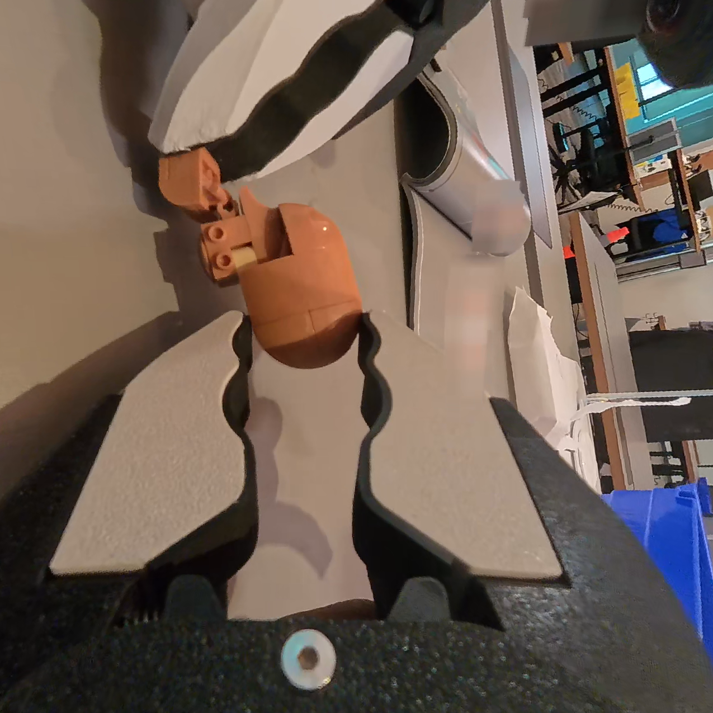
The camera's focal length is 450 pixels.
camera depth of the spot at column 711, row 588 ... 36.4 centimetres.
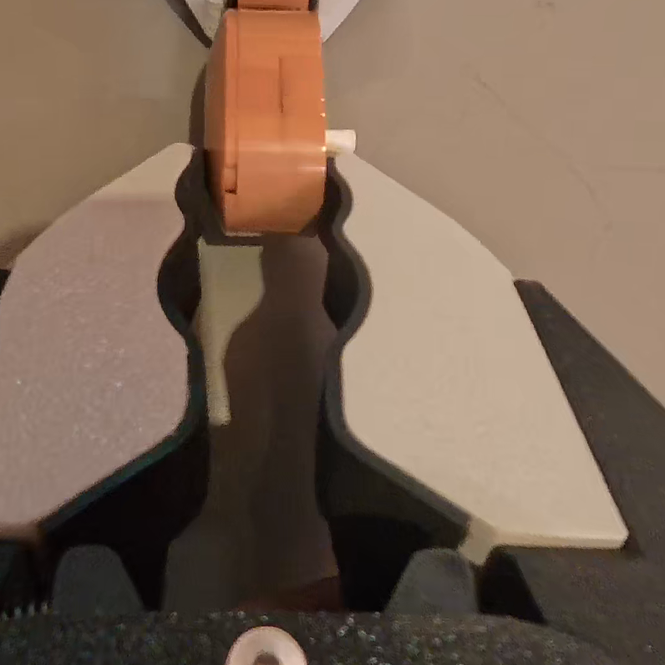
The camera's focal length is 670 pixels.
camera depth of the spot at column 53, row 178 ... 14.8 centimetres.
